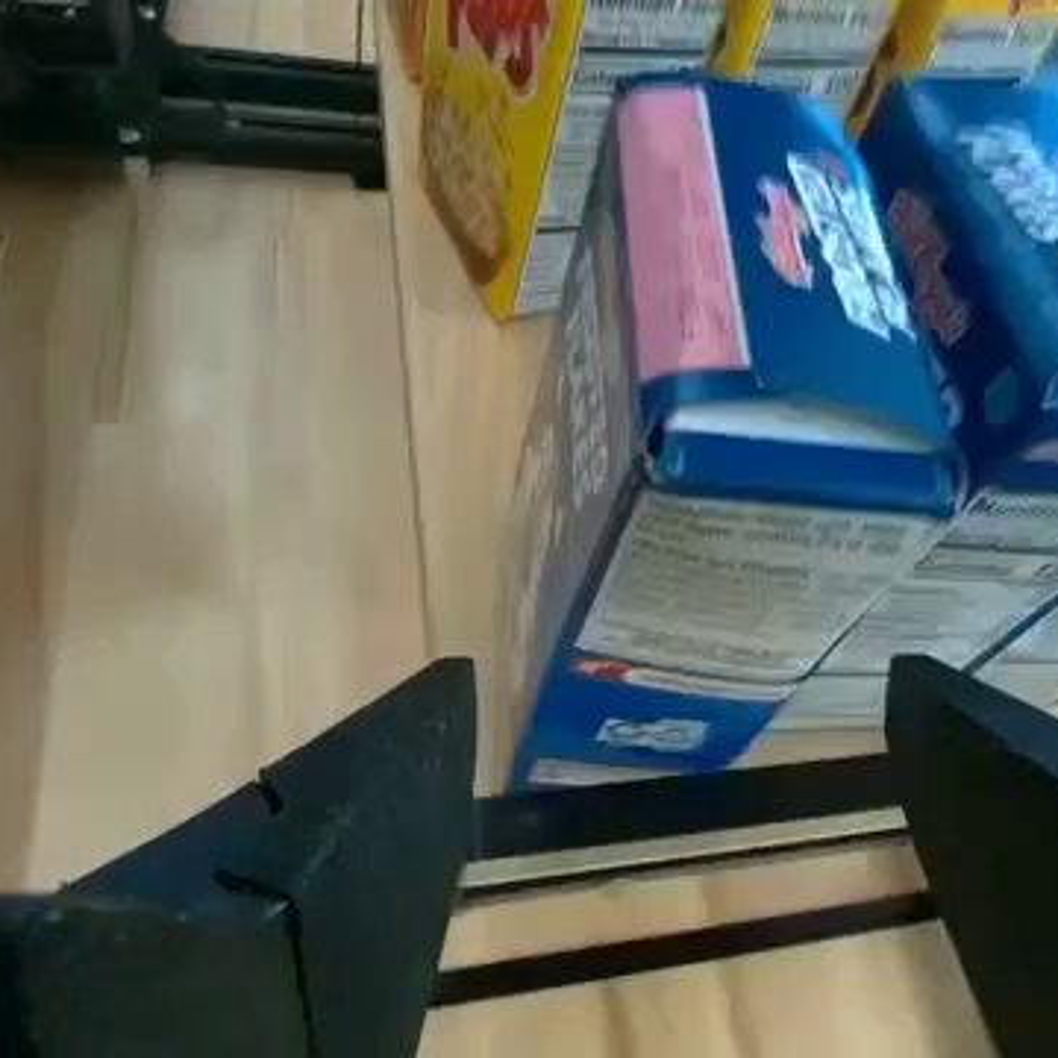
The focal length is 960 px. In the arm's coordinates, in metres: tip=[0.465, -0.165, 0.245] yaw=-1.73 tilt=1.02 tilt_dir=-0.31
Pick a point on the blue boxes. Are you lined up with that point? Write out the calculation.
Blue boxes: pixel (792, 442)
Spot straight below the gripper: (568, 878)
Error right in the picture ≈ 0.007 m
Error up in the picture ≈ 0.024 m
Picture right, in the arm's axes = (cos(yaw), sin(yaw)) = (cos(-1.73), sin(-1.73)) = (-0.159, -0.987)
Picture up, in the arm's axes = (-sin(yaw), cos(yaw)) = (0.987, -0.159)
Move = error right × picture right + error up × picture up = 0.007 × (-0.159, -0.987) + 0.024 × (0.987, -0.159) = (0.023, -0.011) m
New position = tip + move = (0.465, -0.165) + (0.023, -0.011) = (0.488, -0.176) m
Length of the move = √(0.023² + (-0.011)²) = 0.025 m
Lined up (within 0.02 m)? 0.025 ≥ 0.02, so no
